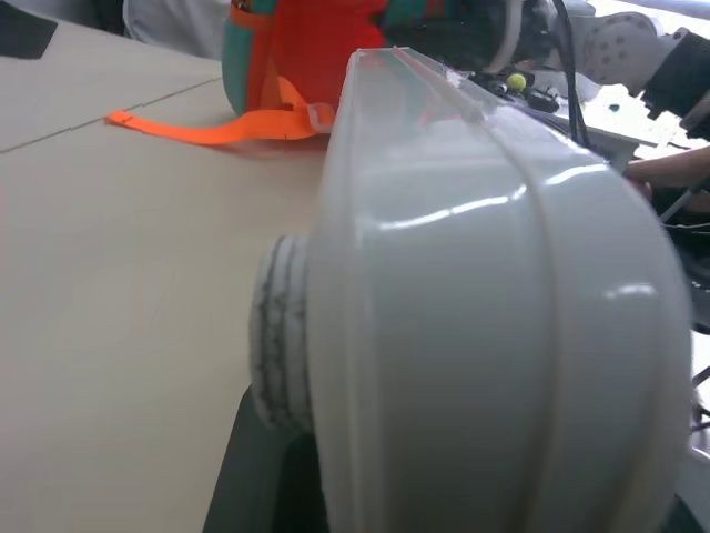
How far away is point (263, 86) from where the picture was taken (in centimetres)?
35.9

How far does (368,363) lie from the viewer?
0.051 meters

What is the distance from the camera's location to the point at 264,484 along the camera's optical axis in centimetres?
5.5

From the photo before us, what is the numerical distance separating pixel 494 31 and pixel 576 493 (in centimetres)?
30.9

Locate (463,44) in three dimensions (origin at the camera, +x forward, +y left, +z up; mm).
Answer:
(295, -74, 152)

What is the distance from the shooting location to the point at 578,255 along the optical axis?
0.179 feet

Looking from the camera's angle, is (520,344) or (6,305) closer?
(520,344)

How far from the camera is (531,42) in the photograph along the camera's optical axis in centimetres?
30.9

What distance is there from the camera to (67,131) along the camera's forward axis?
315mm

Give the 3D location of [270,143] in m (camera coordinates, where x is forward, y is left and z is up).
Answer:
(0.376, 0.073, 0.107)

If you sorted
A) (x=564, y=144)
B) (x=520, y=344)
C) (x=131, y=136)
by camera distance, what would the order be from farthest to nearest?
(x=131, y=136)
(x=564, y=144)
(x=520, y=344)

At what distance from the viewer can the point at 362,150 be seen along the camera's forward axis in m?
0.073

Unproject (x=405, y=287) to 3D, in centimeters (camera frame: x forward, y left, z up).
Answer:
(5.2, -0.6, -0.2)

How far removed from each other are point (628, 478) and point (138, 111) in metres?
0.415

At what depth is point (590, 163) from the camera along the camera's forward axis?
2.58 inches

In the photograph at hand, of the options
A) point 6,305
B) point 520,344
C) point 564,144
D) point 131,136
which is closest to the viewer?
point 520,344

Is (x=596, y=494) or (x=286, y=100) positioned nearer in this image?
(x=596, y=494)

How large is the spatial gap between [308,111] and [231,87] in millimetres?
65

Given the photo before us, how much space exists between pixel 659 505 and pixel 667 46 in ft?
1.209

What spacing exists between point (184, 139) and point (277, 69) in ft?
0.309

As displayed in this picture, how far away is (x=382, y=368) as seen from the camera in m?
0.051

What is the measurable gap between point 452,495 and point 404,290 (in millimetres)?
25
